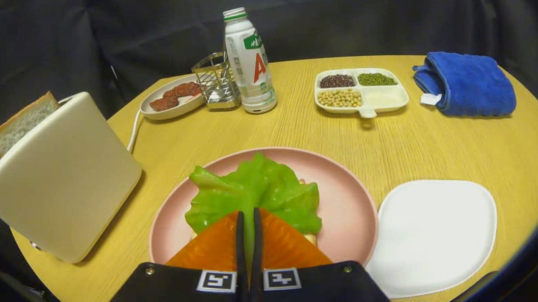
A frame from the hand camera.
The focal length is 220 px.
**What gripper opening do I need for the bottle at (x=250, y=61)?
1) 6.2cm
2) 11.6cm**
1

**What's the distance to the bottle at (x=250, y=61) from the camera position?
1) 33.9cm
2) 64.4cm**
1

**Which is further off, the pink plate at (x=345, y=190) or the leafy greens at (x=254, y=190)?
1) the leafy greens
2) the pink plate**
2

